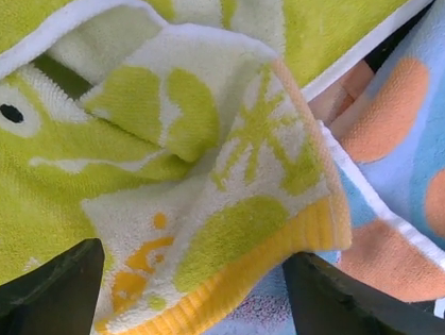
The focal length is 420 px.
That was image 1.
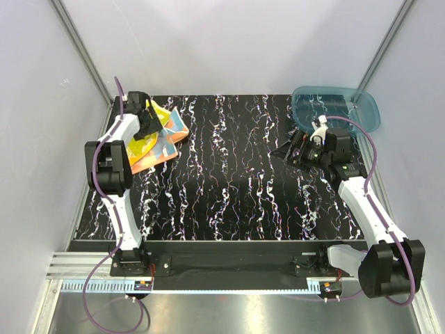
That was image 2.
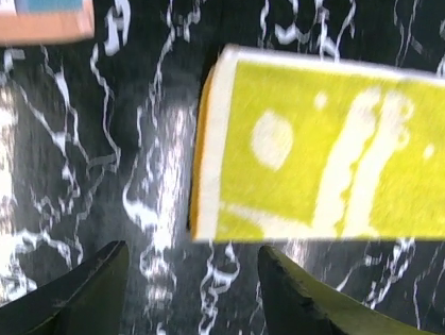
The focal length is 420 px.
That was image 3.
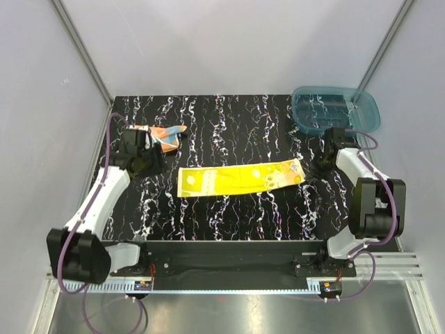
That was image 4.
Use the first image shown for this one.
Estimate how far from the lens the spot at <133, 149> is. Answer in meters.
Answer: 0.183
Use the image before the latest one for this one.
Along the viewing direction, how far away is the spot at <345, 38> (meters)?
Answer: 0.292
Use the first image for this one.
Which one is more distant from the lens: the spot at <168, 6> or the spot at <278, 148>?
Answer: spot at <168, 6>
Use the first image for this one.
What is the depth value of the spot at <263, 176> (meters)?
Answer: 0.152
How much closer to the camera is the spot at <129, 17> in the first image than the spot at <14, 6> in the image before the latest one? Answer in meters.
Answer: 0.059
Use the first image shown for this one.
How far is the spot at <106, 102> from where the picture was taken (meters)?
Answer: 0.169
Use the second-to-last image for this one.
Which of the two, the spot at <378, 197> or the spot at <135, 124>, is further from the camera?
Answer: spot at <378, 197>
